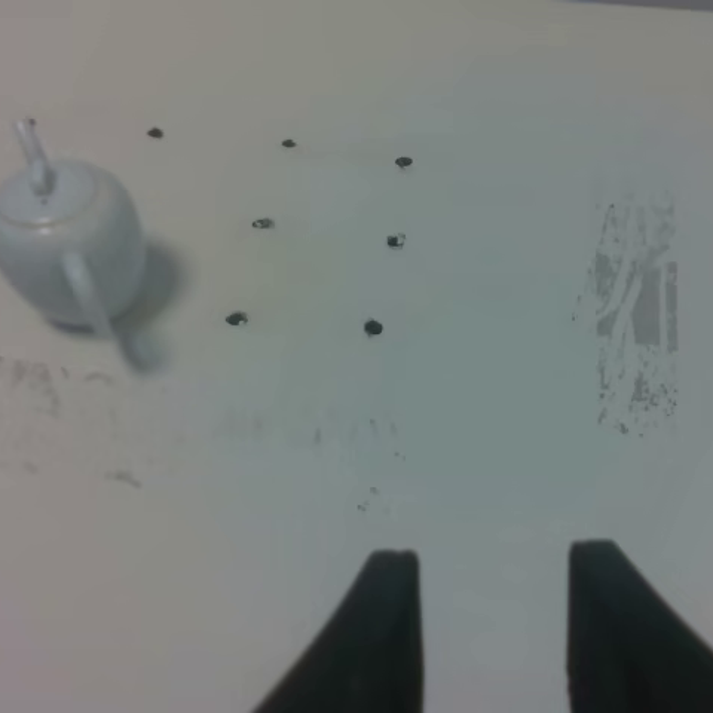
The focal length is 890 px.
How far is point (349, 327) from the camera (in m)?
0.47
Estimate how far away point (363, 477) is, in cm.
41.0
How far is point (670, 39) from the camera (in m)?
0.64
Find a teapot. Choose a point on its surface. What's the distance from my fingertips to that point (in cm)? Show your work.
Where the fingertips would meet: pixel (486, 592), depth ≈ 12.0 cm
Teapot: pixel (60, 239), depth ≈ 41.4 cm
Forward = object depth - fingertip depth = 41.4 - 12.0 = 29.4 cm
Right of the fingertips ≈ -18.4 cm
Down from the fingertips ≈ -8.7 cm
Straight-line distance = √(forward² + right² + down²) = √(29.4² + (-18.4)² + (-8.7)²) = 35.8 cm
